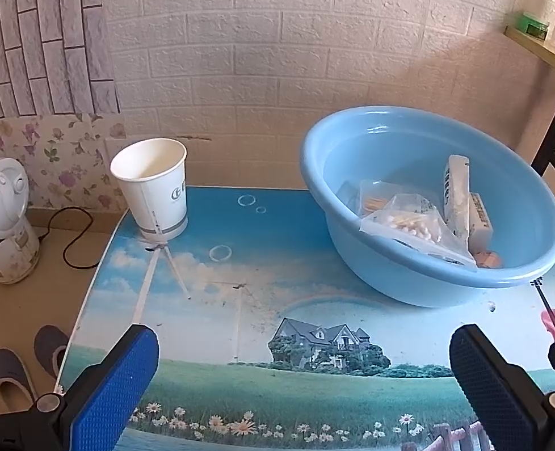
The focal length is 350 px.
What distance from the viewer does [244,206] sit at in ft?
1.258

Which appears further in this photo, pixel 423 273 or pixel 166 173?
pixel 166 173

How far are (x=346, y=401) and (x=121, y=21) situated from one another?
0.804m

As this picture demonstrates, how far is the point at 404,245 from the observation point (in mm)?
209

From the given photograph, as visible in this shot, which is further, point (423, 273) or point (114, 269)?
point (114, 269)

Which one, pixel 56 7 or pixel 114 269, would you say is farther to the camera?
pixel 56 7

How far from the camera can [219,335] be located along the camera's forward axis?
10.57 inches

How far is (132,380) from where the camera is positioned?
0.088 meters

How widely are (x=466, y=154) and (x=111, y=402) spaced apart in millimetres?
409

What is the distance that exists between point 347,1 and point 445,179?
457 mm

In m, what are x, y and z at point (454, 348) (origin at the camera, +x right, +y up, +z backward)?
(0.055, -0.039, -0.095)

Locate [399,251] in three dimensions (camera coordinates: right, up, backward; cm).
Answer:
(7.6, -1.6, -20.7)

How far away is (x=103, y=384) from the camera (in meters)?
0.074

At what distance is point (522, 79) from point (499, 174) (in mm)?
531

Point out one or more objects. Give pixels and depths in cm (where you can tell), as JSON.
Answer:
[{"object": "white kettle", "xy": [1, 227]}, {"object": "white packet", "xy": [455, 188], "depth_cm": 32.8}, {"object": "picture-printed table", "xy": [248, 409], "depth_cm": 22.4}, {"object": "white paper cup", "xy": [152, 188], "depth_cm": 29.1}, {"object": "light blue basin", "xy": [419, 137], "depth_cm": 37.6}]

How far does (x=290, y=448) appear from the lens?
20.3cm

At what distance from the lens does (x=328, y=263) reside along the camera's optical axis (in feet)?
1.067

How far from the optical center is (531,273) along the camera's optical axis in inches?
7.69
